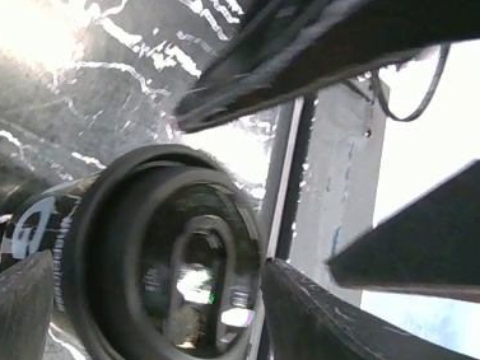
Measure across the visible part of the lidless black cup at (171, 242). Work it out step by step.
Actual size ≈ 7.7 cm
Edges: (73, 334), (233, 185)
Apparent size = √((233 - 73)² + (334 - 185)²) = 219 px
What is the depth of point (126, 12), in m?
0.284
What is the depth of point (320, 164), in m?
0.416
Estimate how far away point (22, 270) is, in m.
0.125
